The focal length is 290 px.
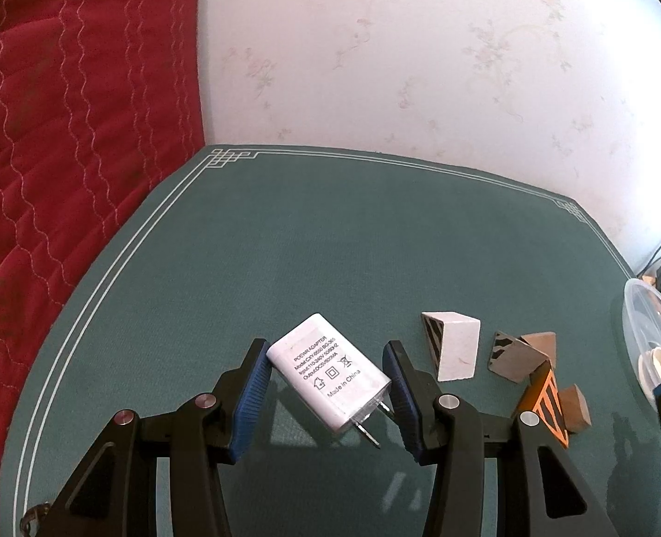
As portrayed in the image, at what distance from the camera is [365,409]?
0.306 feet

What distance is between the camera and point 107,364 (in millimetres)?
151

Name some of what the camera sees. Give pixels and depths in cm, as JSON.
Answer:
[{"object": "white wedge block", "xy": [455, 345], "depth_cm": 17.0}, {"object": "white power adapter", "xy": [330, 377], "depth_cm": 9.7}]

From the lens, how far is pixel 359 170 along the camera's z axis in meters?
0.390

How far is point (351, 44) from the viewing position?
362 millimetres

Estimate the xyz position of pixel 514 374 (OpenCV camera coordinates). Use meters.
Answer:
(0.132, 0.075, 0.163)

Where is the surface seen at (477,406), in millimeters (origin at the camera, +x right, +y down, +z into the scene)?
(98, 91, 155)

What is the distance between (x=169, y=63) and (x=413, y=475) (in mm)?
509

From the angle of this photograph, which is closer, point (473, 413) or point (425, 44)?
point (473, 413)

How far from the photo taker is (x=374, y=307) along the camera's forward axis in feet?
0.704

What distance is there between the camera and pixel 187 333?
0.598ft

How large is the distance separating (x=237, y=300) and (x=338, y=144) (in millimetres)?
382

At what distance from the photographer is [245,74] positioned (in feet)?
1.345

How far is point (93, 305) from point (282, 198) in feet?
0.768

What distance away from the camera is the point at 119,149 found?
0.240 m

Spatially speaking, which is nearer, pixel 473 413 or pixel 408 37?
pixel 473 413

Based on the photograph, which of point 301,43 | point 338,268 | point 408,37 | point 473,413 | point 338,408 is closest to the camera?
point 473,413

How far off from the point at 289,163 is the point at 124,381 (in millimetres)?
348
